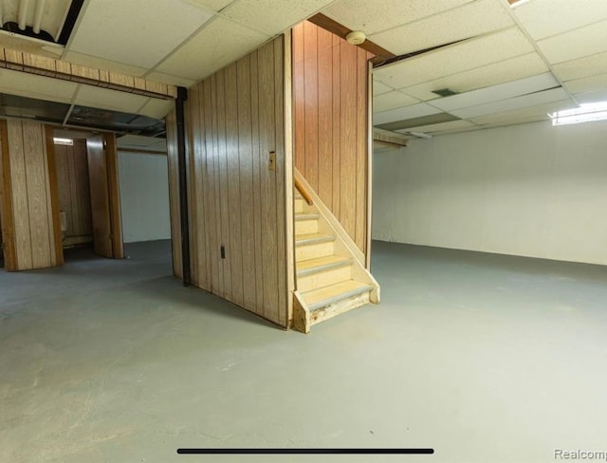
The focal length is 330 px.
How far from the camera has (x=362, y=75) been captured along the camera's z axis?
3.29 meters

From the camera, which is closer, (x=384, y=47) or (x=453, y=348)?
(x=453, y=348)

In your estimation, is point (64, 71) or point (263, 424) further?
point (64, 71)

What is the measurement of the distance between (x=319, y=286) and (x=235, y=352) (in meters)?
1.17

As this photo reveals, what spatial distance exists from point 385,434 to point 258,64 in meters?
2.73

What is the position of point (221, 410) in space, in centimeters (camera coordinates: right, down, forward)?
(-42, 92, 168)

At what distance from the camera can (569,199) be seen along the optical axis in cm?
536

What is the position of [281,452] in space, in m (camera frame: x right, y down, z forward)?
(-0.10, 0.95, 1.41)

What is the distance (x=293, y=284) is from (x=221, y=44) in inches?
79.7

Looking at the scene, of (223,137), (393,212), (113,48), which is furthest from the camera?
(393,212)

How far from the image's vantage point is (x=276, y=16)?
2193 millimetres

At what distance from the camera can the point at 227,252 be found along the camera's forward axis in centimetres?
342

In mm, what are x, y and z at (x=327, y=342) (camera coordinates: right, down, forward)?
(182, 836, 2455)

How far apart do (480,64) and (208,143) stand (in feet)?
9.49

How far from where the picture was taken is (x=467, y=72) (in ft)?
11.2

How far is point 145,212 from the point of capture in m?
8.30

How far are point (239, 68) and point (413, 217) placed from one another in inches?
223

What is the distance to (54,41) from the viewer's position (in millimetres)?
2541

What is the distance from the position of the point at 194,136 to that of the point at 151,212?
5320 millimetres

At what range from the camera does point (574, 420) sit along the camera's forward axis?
159 cm

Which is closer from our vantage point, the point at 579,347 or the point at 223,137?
the point at 579,347

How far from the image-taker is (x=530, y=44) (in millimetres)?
2777

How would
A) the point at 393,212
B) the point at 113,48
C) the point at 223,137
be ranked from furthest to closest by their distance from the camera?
the point at 393,212 > the point at 223,137 > the point at 113,48
